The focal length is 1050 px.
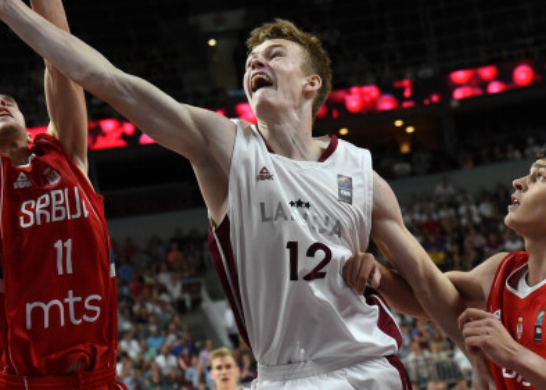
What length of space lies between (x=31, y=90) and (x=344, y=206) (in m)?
19.9

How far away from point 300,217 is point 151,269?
18.2 meters

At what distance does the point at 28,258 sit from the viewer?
382cm

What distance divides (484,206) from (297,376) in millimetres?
18413

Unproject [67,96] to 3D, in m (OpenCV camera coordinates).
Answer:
(-0.79, -0.38, 4.08)

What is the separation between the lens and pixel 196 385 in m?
16.2

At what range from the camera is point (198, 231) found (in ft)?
73.4

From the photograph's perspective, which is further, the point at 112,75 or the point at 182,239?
the point at 182,239

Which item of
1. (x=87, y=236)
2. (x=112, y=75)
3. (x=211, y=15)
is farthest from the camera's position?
(x=211, y=15)

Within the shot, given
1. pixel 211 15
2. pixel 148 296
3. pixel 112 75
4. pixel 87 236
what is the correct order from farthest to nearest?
1. pixel 211 15
2. pixel 148 296
3. pixel 87 236
4. pixel 112 75

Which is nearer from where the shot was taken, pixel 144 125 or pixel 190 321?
pixel 144 125

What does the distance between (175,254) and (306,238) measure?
18.4 m

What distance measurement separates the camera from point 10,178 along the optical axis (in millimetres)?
3922

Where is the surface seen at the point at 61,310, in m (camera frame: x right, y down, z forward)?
(-0.75, 0.41, 3.78)

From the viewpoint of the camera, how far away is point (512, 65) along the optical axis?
21086mm

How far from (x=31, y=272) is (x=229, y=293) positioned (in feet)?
2.62

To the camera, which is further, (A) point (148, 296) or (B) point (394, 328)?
(A) point (148, 296)

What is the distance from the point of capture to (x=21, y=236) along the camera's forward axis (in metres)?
3.84

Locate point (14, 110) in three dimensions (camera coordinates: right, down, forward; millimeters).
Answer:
(-995, -326, 4078)

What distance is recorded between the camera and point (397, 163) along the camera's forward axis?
76.3 ft

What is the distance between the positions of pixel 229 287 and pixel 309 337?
0.32 meters

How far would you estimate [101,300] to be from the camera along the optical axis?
12.7ft

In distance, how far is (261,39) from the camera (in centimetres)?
374
